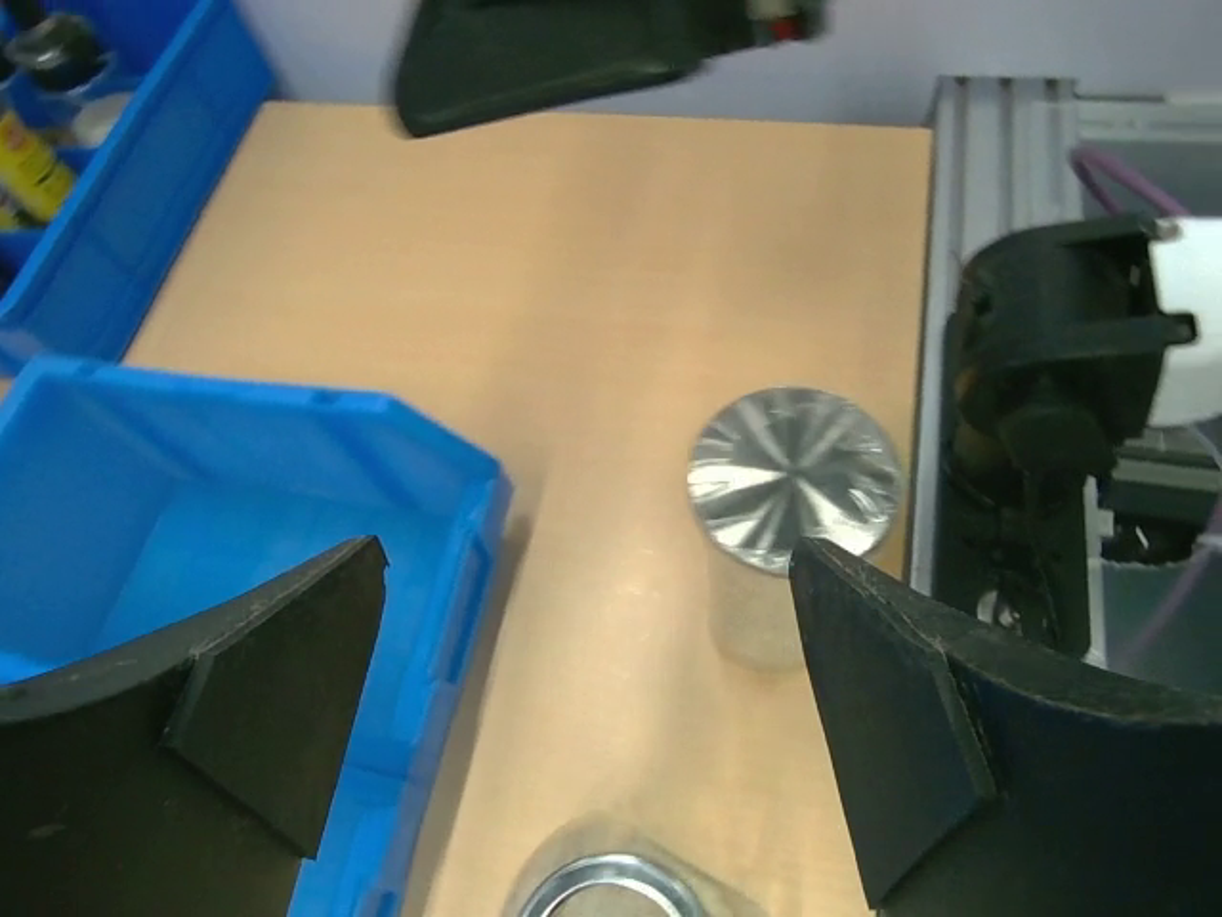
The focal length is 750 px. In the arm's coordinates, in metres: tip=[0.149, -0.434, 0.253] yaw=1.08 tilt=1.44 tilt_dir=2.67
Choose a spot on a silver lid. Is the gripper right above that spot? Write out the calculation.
Silver lid: at (791, 463)
Where the gripper would land: (676, 761)
Offset right in the picture ~ 0.052 m
Offset up in the picture ~ 0.064 m
Picture right, in the arm's axes = (cos(yaw), sin(yaw)) = (cos(1.08), sin(1.08)) = (0.471, 0.882)
Picture up, in the arm's axes = (-sin(yaw), cos(yaw)) = (-0.882, 0.471)
Move = offset right * picture right + offset up * picture up = 0.052 * (0.471, 0.882) + 0.064 * (-0.882, 0.471) = (-0.032, 0.076) m
New position = tip + move = (0.149, -0.434) + (-0.032, 0.076) = (0.117, -0.358) m
Distance to move = sqrt((-0.032)**2 + 0.076**2) = 0.082 m
Lined up (within 0.02 m)? 0.082 >= 0.02, so no
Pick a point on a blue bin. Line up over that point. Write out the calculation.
Blue bin: at (184, 488)
Where the gripper would land: (676, 761)
Offset right in the picture ~ -0.289 m
Offset up in the picture ~ 0.161 m
Picture right, in the arm's axes = (cos(yaw), sin(yaw)) = (cos(1.08), sin(1.08)) = (0.471, 0.882)
Picture up, in the arm's axes = (-sin(yaw), cos(yaw)) = (-0.882, 0.471)
Move = offset right * picture right + offset up * picture up = -0.289 * (0.471, 0.882) + 0.161 * (-0.882, 0.471) = (-0.278, -0.179) m
New position = tip + move = (0.149, -0.434) + (-0.278, -0.179) = (-0.129, -0.613) m
Distance to move = sqrt((-0.278)**2 + (-0.179)**2) = 0.331 m
Lined up before moving (within 0.02 m)? 0.331 >= 0.02, so no
